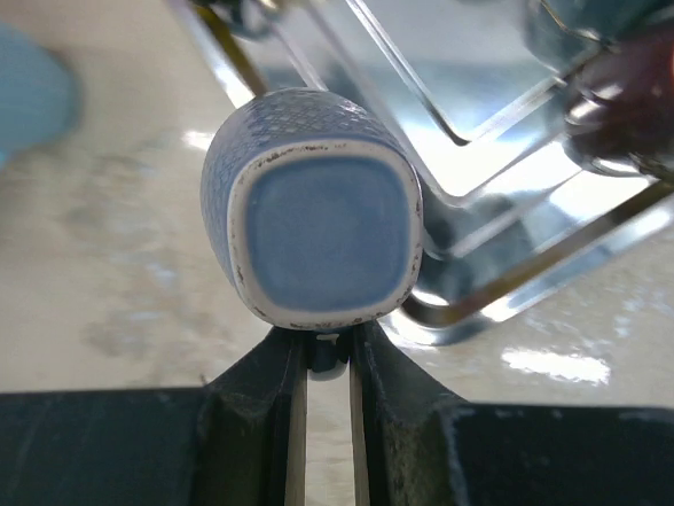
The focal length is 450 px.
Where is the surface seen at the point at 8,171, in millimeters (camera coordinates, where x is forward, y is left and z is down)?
(332, 245, -61)

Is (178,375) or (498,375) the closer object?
(498,375)

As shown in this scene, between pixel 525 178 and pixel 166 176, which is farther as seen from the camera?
pixel 166 176

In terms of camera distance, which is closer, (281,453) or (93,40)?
(281,453)

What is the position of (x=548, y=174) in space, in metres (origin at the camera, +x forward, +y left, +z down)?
(0.233, -0.109, -0.040)

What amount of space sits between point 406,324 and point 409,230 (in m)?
0.17

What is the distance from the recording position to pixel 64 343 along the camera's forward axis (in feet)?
1.10

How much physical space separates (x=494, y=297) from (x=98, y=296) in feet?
0.89

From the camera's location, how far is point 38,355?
1.131ft

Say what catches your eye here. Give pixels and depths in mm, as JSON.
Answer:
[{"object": "grey-blue dotted mug", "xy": [320, 223], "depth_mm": 91}]

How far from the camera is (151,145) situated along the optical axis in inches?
11.65

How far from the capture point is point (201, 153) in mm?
287

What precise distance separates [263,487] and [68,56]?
1.129ft

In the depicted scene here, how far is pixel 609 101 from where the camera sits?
188 mm

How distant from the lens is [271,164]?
0.09 metres

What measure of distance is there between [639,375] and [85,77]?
38.3cm

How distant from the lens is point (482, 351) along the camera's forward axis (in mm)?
253

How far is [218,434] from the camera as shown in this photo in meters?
0.04
